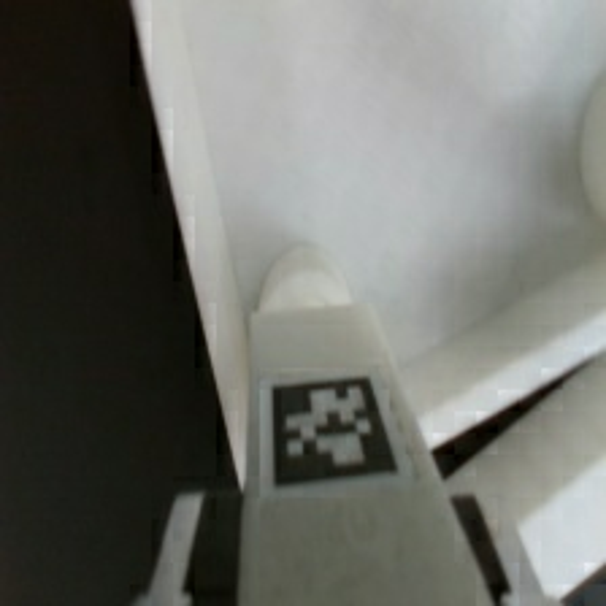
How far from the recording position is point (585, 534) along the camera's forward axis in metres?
0.131

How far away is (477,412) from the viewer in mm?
126

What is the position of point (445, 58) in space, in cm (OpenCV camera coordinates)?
(4.4, -4.3, 13.8)

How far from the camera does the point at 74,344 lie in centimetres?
14.5

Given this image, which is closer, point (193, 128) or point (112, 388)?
point (193, 128)

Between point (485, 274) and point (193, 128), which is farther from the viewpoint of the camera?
point (485, 274)

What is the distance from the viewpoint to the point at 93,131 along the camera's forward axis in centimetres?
13.7

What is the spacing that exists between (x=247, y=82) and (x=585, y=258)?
0.391 ft

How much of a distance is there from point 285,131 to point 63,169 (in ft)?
0.236

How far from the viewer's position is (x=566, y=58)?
0.140 meters

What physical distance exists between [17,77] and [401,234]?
0.126 metres

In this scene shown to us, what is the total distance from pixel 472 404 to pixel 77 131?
0.432 feet

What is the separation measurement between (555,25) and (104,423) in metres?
0.168

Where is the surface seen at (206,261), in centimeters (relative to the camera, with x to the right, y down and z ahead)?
(-2.7, -0.6, 11.6)

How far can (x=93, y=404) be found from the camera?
0.148 meters

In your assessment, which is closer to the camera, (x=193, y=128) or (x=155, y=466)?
(x=193, y=128)

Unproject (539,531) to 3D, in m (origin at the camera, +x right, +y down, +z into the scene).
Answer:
(0.070, 0.040, 0.130)

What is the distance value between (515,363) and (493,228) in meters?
0.030

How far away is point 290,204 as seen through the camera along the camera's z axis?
0.462ft

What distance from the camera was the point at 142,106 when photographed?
0.450 feet

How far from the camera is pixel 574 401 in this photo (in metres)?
0.135
